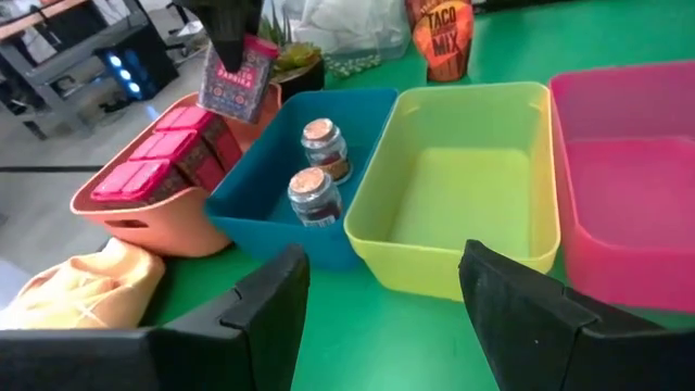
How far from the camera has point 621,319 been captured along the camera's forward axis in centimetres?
6.0

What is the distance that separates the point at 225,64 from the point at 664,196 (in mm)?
396

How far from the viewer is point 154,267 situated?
12.68 inches

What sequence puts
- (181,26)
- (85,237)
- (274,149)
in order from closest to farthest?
(274,149)
(85,237)
(181,26)

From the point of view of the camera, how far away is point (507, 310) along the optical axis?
3.08 inches

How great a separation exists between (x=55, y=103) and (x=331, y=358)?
12.142 ft

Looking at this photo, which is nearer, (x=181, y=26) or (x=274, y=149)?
(x=274, y=149)

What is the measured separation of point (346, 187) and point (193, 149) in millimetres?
156

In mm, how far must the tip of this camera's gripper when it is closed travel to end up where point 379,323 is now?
164

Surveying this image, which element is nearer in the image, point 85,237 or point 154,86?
point 85,237

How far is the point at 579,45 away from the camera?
462 millimetres

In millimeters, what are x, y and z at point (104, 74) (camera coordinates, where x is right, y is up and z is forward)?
(-2339, 1187, 3312)

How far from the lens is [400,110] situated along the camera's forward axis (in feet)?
1.108

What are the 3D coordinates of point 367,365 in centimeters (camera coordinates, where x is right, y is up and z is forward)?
(1.2, -11.3, 23.8)

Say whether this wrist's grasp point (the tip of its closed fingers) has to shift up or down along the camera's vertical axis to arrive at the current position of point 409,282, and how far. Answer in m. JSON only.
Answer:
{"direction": "down", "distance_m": 0.041}

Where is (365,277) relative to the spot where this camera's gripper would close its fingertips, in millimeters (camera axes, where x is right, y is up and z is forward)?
(2, -45, 178)

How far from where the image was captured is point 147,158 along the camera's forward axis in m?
0.336

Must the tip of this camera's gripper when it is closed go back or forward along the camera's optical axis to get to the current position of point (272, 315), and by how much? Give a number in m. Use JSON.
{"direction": "back", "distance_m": 0.040}

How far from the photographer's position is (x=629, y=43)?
43.4cm

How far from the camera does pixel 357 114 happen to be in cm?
38.6

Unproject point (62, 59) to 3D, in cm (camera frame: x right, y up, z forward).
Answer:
(-236.8, 115.1, 286.0)

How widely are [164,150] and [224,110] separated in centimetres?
7.2

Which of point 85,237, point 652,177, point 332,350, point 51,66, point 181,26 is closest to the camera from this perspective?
point 332,350

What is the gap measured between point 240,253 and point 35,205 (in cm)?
284.3

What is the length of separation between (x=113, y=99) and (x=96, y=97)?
0.468 feet

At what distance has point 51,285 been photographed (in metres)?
0.313

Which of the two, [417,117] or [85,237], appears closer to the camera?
[417,117]
